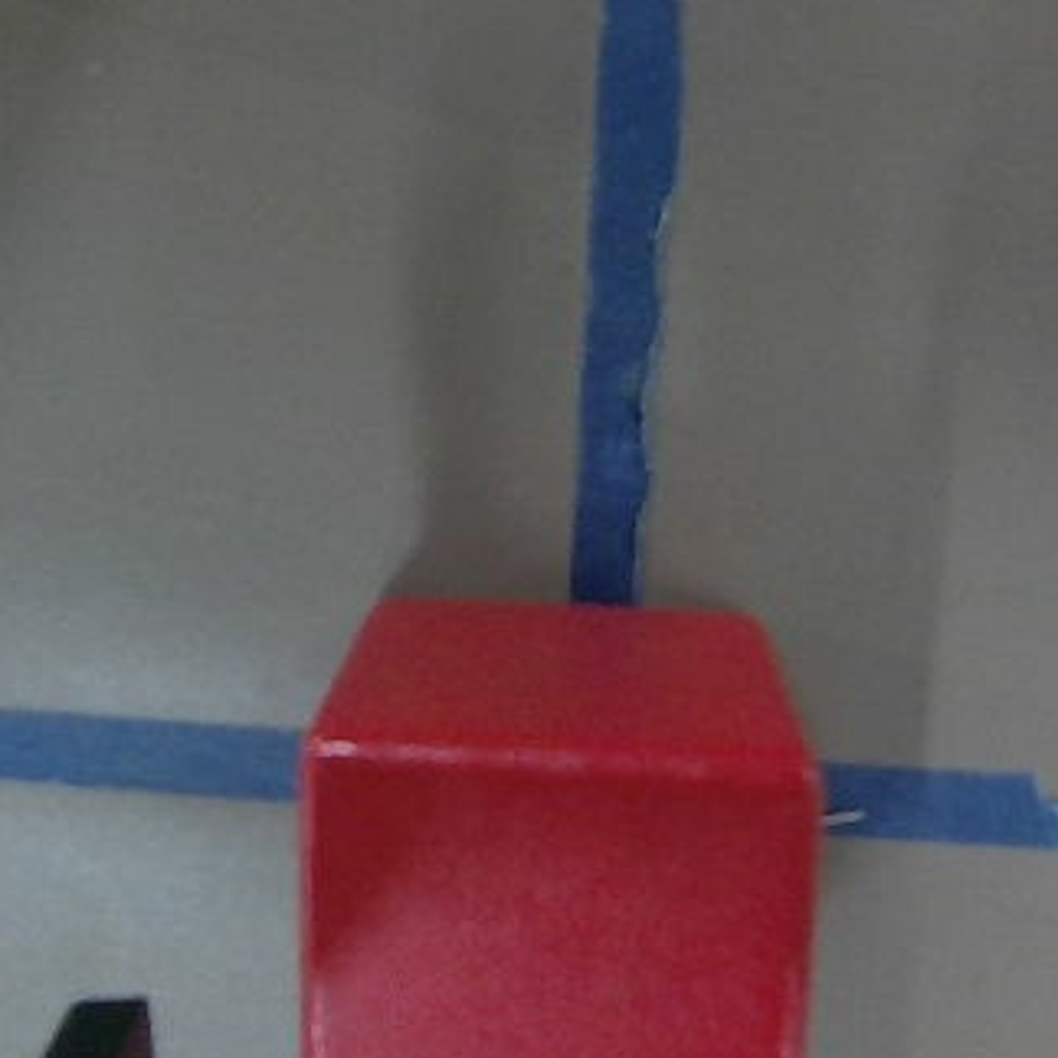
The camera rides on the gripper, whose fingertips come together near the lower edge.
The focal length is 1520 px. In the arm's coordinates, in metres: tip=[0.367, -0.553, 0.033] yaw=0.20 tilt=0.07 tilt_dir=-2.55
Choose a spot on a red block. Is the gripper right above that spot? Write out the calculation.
Red block: pixel (565, 800)
Going straight down, the gripper lands at: (606, 1023)
Offset right in the image ≈ -0.004 m
Offset up in the image ≈ 0.028 m
Image right, in the arm's axes = (cos(yaw), sin(yaw)) = (cos(0.20), sin(0.20)) = (0.980, 0.199)
Image up, in the arm's axes = (-sin(yaw), cos(yaw)) = (-0.199, 0.980)
Move = offset right · image right + offset up · image up = -0.004 · (0.980, 0.199) + 0.028 · (-0.199, 0.980) = (-0.009, 0.027) m
Goal = tip + move = (0.367, -0.553) + (-0.009, 0.027) = (0.358, -0.526) m
Distance to move = √((-0.009)² + 0.027²) = 0.028 m
Lined up (within 0.02 m)? 0.028 ≥ 0.02, so no
